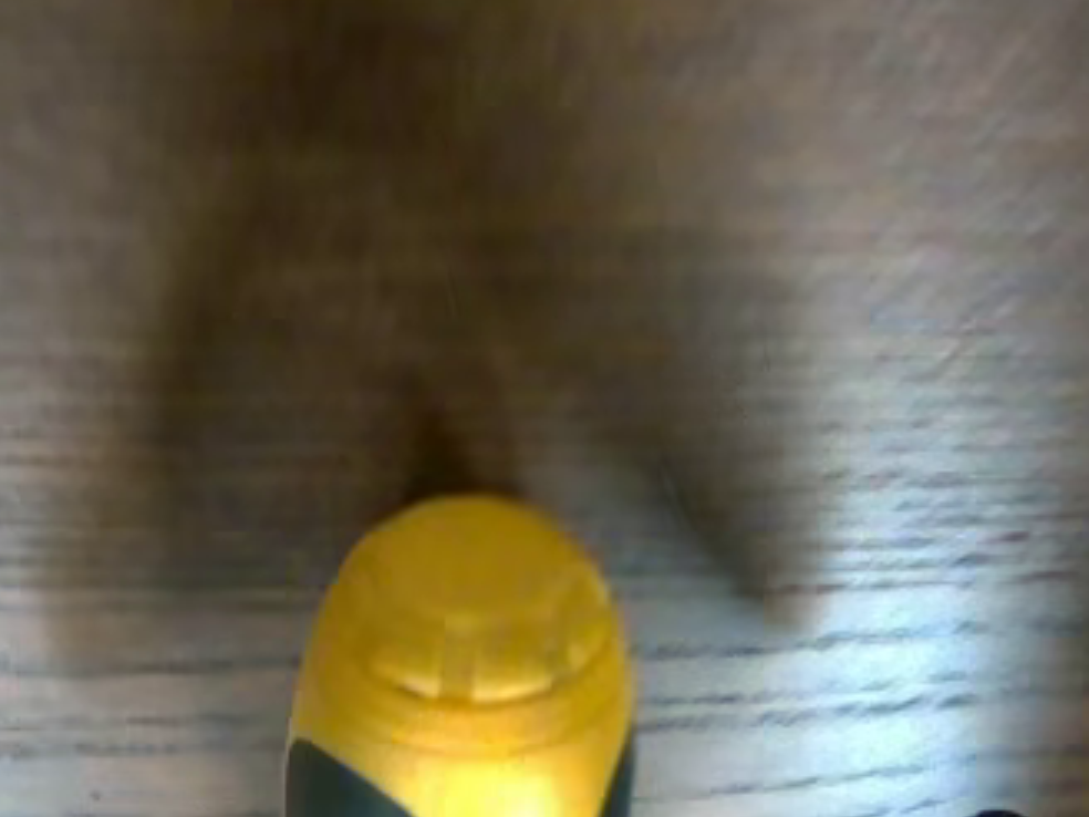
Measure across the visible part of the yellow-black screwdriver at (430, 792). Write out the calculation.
Physical size ≈ 2.7 cm
Opposite edges: (287, 792), (629, 792)
Size in pixels = 629 - 287 = 342 px
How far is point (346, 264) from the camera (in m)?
0.088
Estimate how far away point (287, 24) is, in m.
0.080
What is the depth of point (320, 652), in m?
0.083
